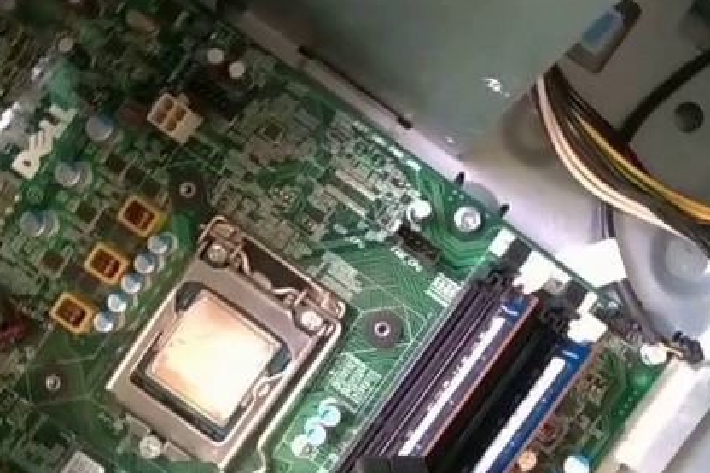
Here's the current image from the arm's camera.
Is the width of the processor socket located at column 217, row 367 above 2 cm? Return a boolean.
true
Depth of the processor socket located at column 217, row 367 from the viewer, in centimetres? A rough figure will do.
roughly 21 cm
what depth is the motherboard located at column 168, row 275 at
(in centimetres) A rough figure will do.
roughly 21 cm
